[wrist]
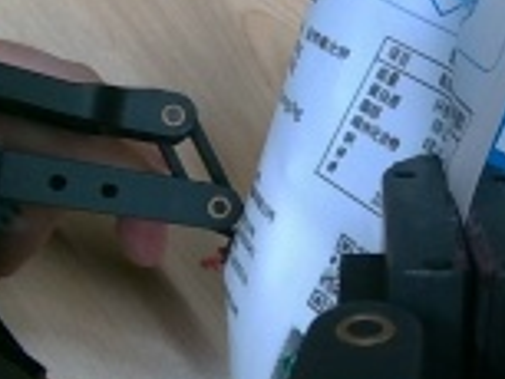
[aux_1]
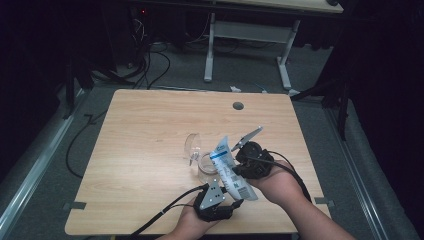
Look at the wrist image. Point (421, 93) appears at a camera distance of 13.6cm.
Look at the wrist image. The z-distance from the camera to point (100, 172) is 16.1cm.
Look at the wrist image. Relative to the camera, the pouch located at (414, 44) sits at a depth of 13.6cm.
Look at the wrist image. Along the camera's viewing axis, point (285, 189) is 15.4cm out.
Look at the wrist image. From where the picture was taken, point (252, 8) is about 27.5cm away.
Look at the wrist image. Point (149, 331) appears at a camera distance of 26.8cm.
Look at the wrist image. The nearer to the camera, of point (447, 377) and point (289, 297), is point (447, 377).
